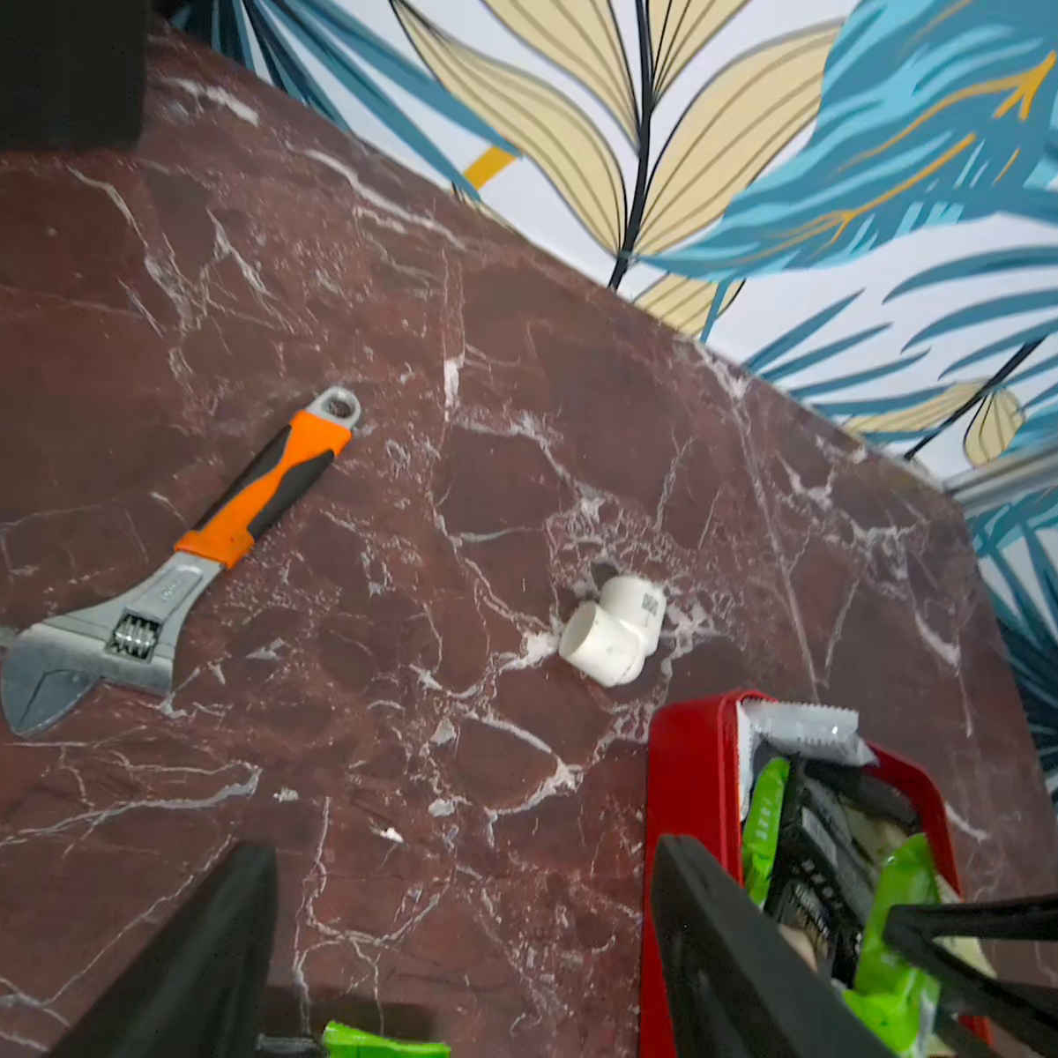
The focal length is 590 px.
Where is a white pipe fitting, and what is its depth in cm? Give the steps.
Position in the image: (608, 641)
Edge pixels: (586, 673), (647, 581)
Size in the image = sqrt((647 - 586)^2 + (673 - 581)^2) = 110 px
Actual size ≈ 6.2 cm
Distance = focal length * actual size / size in the image = 590 * 6.2 / 110 = 33.3 cm
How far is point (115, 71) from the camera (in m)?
0.28
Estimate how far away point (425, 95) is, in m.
0.42
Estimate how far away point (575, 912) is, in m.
0.29
